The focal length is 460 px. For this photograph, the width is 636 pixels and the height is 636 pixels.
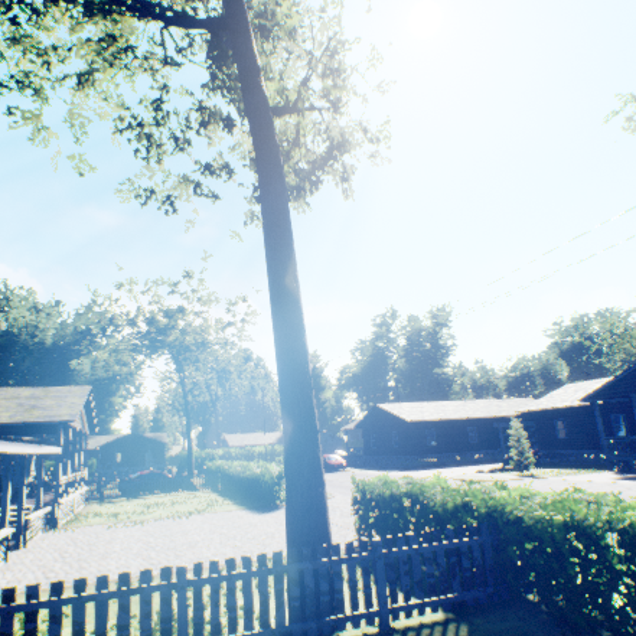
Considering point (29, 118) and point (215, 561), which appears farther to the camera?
point (29, 118)

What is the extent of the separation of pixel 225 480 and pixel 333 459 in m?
17.1

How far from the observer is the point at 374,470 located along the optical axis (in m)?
41.7

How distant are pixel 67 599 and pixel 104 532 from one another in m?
13.1

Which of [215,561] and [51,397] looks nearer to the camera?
[215,561]

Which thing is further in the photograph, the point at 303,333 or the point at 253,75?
the point at 253,75

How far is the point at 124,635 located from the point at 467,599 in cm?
531

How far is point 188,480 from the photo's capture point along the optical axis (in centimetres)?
3147

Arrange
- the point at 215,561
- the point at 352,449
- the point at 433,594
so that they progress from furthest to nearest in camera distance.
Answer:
the point at 352,449 > the point at 433,594 > the point at 215,561

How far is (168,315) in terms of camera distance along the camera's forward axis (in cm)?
4639

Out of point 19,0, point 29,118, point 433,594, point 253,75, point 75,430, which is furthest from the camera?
point 75,430

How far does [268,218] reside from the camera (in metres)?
8.53

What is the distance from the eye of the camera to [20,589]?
32.1 ft

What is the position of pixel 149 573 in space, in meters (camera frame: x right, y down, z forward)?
(-2.33, 3.52, 5.98)

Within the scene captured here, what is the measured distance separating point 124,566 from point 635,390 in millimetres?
28921

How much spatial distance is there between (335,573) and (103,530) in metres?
14.6

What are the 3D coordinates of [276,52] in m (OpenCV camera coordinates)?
(-1.55, -9.23, 16.71)

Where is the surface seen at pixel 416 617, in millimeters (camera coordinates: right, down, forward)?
(1550, 4839, 7251)

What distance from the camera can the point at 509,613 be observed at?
23.9 ft

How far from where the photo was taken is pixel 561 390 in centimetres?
4272

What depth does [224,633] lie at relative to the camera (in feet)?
22.2

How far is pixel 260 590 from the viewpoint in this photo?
6425 mm

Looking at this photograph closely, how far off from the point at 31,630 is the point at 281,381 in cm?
484
